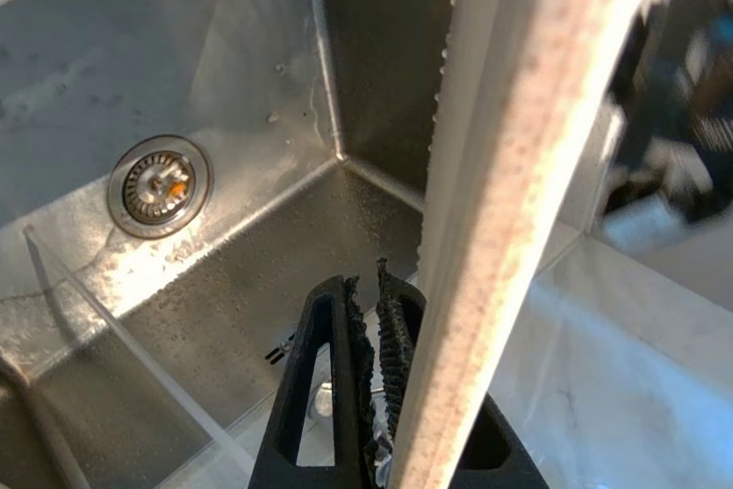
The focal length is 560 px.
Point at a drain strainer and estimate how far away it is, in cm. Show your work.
Pixel: (159, 186)
Opposite edges: (119, 226), (198, 147)
Size in the image = √((198 − 119)² + (226 − 147)²) = 112 px
True size ≈ 11.8 cm
Distance = focal length × true size ÷ size in the image = 560 × 11.8 ÷ 112 = 59.0 cm
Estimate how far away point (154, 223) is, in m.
0.620
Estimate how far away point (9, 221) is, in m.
0.515
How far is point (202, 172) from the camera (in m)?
0.626
